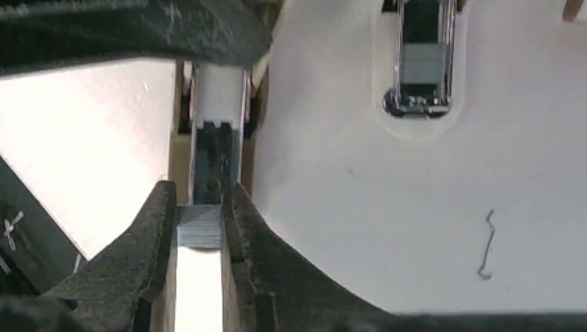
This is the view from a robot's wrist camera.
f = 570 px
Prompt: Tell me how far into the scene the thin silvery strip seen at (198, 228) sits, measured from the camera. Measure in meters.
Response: About 0.142 m from the camera.

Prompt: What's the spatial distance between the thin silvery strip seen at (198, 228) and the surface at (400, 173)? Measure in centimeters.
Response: 7.4 cm or so.

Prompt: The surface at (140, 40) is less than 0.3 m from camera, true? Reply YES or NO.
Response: YES

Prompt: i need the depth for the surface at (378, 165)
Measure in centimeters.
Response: Roughly 18.7 cm.

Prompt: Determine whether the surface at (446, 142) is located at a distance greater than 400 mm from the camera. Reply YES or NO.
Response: NO

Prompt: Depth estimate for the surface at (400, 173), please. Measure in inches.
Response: About 7.4 in from the camera.

